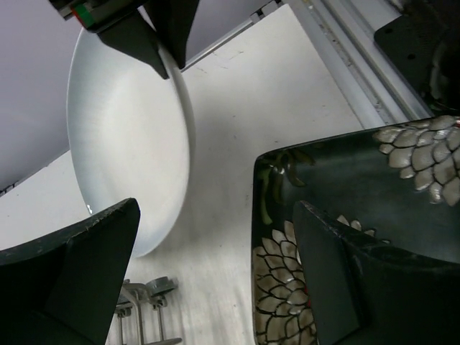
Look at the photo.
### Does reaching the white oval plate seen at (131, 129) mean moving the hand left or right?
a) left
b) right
a

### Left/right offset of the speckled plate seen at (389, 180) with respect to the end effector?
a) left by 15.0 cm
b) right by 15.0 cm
b

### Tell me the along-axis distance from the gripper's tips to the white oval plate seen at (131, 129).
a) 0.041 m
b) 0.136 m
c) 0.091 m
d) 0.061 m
b

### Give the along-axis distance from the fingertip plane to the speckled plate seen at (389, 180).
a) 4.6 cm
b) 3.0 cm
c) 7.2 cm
c

